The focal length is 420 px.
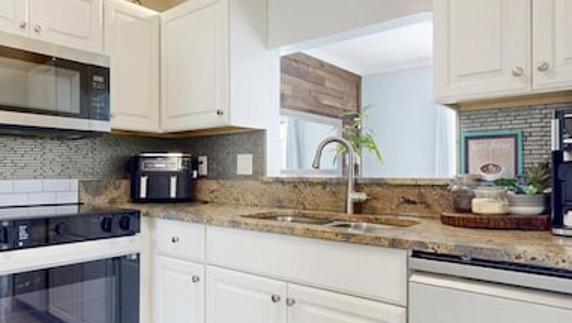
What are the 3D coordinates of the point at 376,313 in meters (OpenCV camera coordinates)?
(0.28, 0.47, 1.32)

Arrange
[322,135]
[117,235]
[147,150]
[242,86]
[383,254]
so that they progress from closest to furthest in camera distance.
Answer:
1. [383,254]
2. [117,235]
3. [242,86]
4. [147,150]
5. [322,135]

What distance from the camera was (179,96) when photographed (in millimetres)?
2434

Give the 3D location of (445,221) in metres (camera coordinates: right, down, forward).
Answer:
(0.57, 0.22, 1.56)

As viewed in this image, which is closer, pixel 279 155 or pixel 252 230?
pixel 252 230

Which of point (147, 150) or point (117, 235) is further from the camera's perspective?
point (147, 150)

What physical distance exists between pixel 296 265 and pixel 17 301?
1.12m

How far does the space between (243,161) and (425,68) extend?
2917mm

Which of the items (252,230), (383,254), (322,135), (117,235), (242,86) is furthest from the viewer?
(322,135)

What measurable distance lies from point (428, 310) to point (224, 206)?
145 cm

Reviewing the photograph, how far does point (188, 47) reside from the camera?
2.39 metres

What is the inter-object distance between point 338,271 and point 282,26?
1.49m

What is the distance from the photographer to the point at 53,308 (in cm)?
170

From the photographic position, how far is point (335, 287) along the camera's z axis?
55.9 inches

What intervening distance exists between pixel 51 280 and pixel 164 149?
4.39ft

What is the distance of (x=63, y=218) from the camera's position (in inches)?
68.4

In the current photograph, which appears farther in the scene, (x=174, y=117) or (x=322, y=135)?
(x=322, y=135)

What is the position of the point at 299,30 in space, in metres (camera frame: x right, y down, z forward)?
(0.07, -0.71, 2.31)

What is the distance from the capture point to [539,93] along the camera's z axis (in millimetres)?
1428

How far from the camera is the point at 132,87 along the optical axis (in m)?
2.38

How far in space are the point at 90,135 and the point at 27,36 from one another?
0.55 metres

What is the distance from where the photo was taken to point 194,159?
2.71m

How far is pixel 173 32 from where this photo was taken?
2.47m
